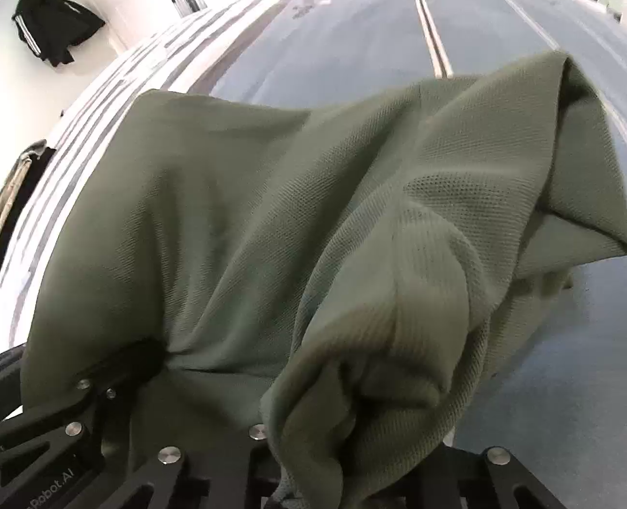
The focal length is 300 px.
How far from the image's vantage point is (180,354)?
0.428ft

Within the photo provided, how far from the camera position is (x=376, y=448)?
0.052 m

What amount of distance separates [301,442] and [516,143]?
8.9 centimetres

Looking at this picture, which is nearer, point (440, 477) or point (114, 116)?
point (440, 477)

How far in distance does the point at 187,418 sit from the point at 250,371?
0.041m

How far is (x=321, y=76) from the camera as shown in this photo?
237mm

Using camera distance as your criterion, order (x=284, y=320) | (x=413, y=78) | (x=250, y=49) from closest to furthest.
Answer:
(x=284, y=320) < (x=413, y=78) < (x=250, y=49)

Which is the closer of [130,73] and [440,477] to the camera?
[440,477]

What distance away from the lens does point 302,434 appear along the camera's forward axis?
0.051 meters

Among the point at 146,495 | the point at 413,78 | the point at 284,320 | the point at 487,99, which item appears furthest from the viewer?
the point at 413,78

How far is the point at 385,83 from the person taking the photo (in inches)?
8.25

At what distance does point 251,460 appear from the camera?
0.057 meters

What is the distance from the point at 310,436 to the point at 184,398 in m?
0.097

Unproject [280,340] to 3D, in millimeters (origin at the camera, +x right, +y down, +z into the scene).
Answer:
(-13, 33, 113)

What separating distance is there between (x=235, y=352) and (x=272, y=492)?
0.070m

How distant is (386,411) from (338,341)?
2.1cm

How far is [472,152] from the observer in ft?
0.212

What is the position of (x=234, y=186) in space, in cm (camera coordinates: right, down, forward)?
(-4.0, -3.5, 14.5)

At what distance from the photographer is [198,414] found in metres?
0.115

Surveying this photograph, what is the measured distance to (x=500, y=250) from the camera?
2.19 inches

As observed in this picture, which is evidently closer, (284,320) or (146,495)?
(146,495)

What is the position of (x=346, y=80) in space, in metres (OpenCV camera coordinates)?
(0.026, -0.152, 0.224)
